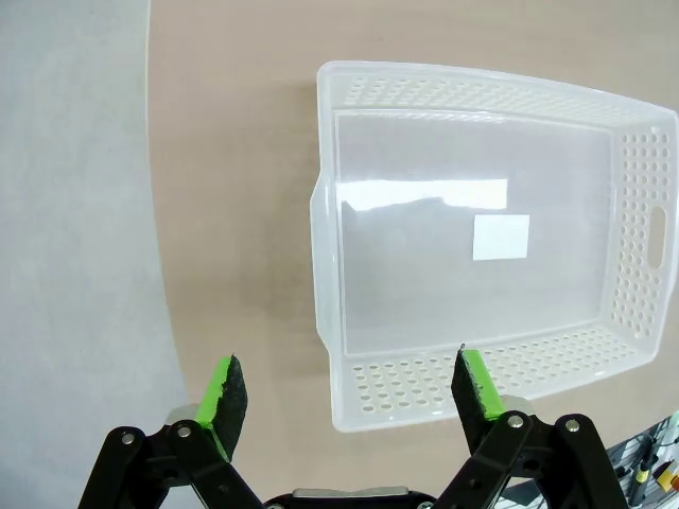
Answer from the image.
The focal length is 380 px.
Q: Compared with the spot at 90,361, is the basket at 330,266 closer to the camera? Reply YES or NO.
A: YES.
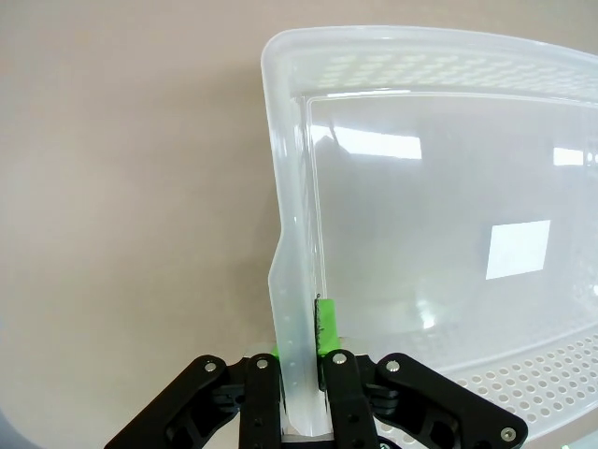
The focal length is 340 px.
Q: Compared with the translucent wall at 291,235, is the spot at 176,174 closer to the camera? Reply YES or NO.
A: NO.
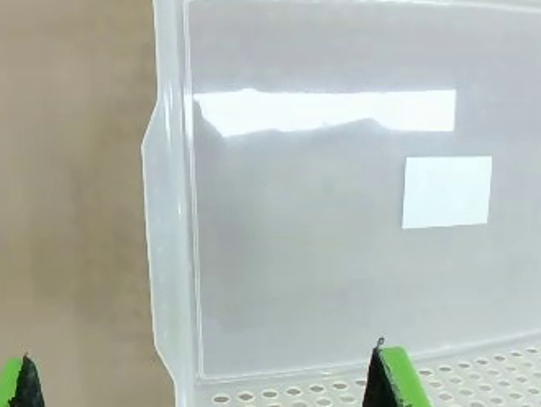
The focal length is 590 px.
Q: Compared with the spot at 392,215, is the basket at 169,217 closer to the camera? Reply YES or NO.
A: YES.
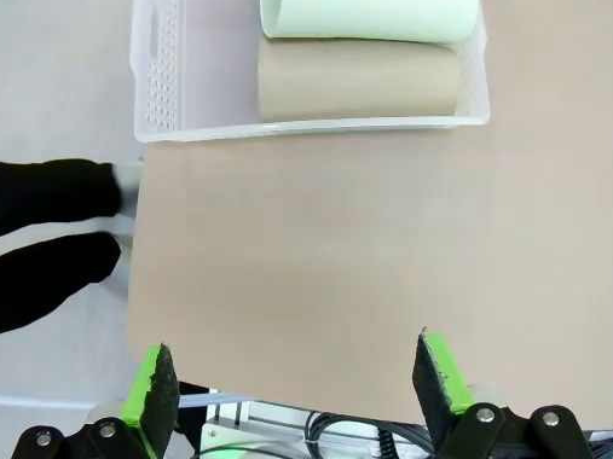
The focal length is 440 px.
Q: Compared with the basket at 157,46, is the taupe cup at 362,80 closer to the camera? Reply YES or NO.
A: YES.
